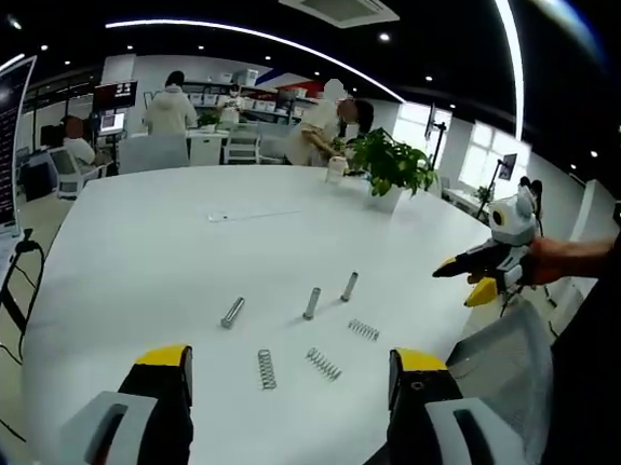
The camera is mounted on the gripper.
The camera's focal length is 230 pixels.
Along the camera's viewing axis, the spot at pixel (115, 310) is 23.6 centimetres out.
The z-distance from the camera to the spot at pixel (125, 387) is 4.7 centimetres.
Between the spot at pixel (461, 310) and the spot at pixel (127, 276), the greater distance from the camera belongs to the spot at pixel (461, 310).
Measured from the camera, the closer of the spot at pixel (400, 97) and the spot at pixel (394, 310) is the spot at pixel (394, 310).
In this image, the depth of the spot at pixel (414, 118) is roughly 531.5 centimetres.
